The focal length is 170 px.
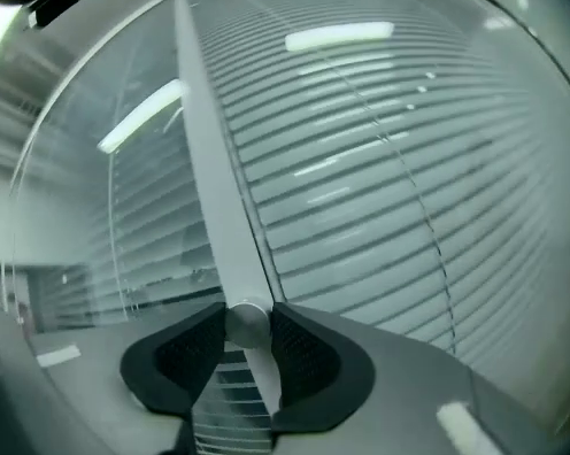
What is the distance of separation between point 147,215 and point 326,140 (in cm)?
20.4

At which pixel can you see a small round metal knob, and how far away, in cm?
[248,318], 10.9 cm

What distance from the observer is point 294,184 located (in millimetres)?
145

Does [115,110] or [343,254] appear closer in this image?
[343,254]

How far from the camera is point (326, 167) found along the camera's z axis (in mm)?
144

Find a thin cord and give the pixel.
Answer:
(423,206)

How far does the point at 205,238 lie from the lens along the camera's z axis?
5.83 inches

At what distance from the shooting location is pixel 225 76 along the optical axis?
0.546 feet

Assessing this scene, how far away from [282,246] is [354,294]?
0.226ft

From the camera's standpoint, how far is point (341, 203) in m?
0.140

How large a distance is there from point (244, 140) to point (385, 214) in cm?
14.2

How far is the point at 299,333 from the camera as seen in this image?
8.3 centimetres

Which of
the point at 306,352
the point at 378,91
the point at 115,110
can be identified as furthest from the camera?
the point at 115,110

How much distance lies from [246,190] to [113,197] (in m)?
0.204

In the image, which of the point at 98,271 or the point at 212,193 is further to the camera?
the point at 98,271

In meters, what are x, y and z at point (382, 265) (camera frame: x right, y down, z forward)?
(0.077, 0.030, 0.131)

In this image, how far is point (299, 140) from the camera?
0.149 m

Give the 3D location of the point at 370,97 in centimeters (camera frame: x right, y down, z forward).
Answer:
(9.2, -13.0, 14.7)

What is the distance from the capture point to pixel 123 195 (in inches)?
6.55
